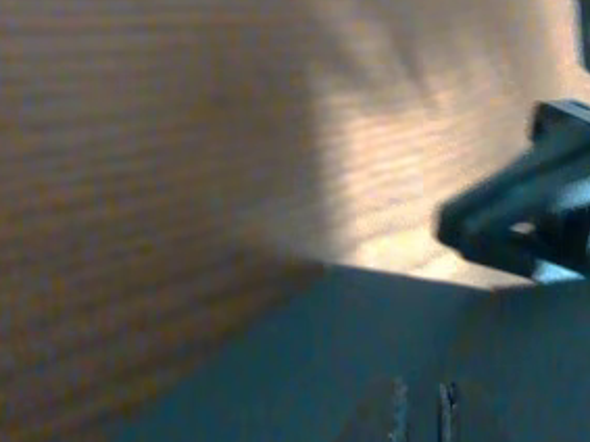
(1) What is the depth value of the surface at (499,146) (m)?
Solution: Roughly 0.463 metres
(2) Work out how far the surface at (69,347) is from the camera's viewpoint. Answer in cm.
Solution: Roughly 22.8 centimetres
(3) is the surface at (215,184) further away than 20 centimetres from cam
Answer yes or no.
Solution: Yes
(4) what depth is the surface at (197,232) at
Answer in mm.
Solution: Roughly 261 millimetres
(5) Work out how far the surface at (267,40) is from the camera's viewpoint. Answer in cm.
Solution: Roughly 27.5 centimetres
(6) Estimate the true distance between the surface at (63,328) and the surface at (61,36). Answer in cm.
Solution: Roughly 8.8 centimetres
